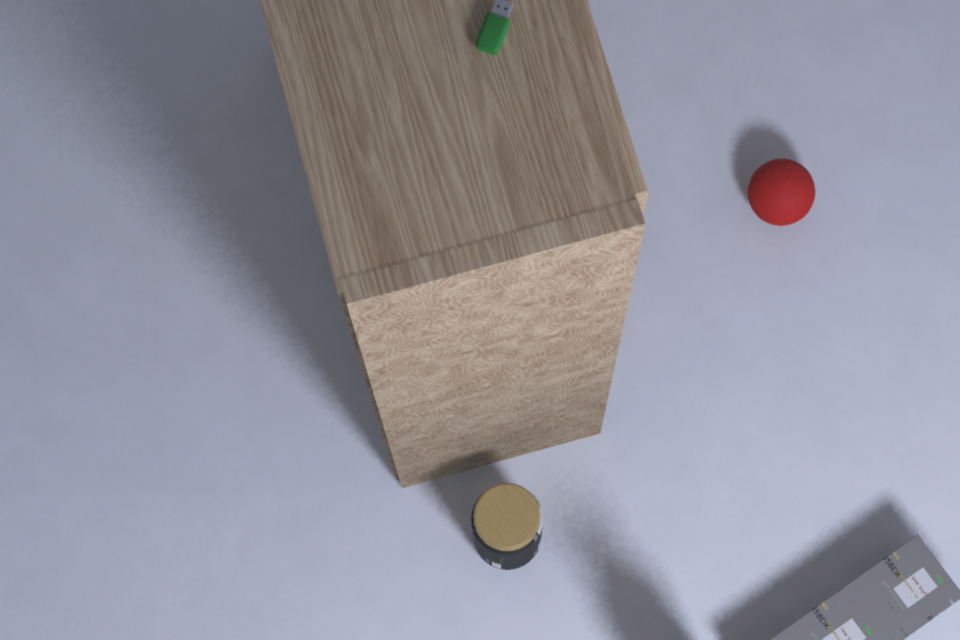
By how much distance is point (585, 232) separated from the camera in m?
1.27

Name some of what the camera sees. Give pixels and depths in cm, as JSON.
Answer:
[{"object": "jar", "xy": [507, 526], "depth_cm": 175.9}]

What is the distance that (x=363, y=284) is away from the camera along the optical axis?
1260mm

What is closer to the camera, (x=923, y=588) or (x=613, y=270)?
(x=613, y=270)

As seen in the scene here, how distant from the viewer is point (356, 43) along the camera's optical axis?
1305 mm

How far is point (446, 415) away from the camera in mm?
1645

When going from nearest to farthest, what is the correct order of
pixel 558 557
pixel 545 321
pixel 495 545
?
pixel 545 321
pixel 495 545
pixel 558 557

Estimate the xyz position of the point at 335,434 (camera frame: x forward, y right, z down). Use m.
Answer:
(1.910, -0.141, 0.112)

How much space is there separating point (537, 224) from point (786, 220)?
701 mm

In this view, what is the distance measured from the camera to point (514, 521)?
1760mm

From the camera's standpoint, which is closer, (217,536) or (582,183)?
(582,183)

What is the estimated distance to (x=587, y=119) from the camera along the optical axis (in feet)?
4.23

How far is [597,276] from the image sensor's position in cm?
135.9

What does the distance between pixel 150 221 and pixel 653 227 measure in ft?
1.66

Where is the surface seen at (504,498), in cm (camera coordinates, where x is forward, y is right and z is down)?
(176.6, 2.2, 16.2)

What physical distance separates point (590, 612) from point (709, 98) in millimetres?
539

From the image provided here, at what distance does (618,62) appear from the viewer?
6.588 ft

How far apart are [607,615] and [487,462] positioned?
18.6 cm
